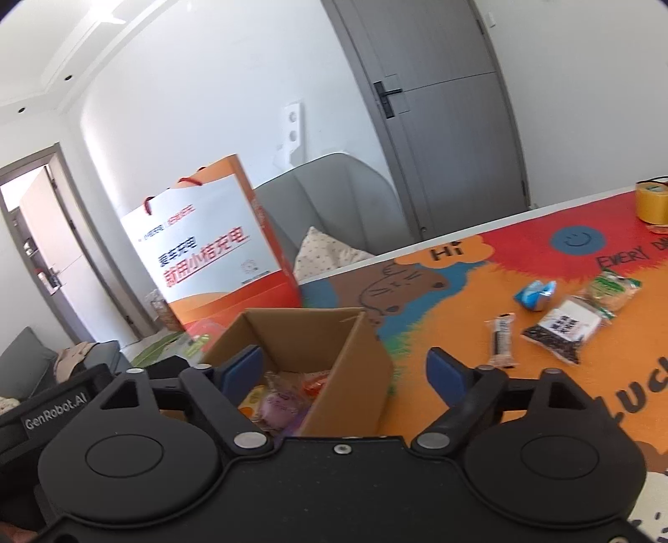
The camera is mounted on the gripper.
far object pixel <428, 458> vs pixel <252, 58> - pixel <252, 58>
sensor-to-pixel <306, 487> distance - 45 millimetres
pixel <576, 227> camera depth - 392 millimetres
